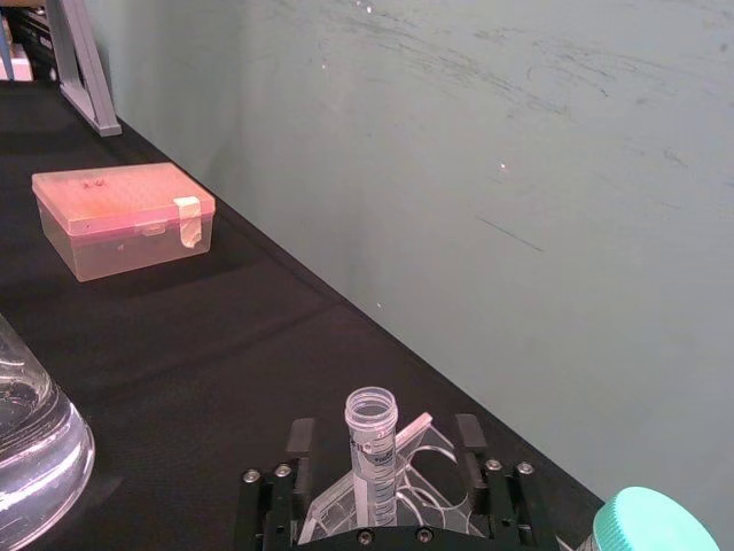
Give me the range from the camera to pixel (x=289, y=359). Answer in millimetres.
334 millimetres
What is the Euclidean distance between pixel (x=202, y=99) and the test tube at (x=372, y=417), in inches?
44.1 inches
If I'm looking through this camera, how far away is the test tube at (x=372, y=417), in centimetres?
15.5 centimetres
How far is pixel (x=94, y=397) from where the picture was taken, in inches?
10.7 inches
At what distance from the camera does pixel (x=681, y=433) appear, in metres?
0.580 metres
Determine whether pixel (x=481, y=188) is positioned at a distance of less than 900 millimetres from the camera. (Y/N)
Y
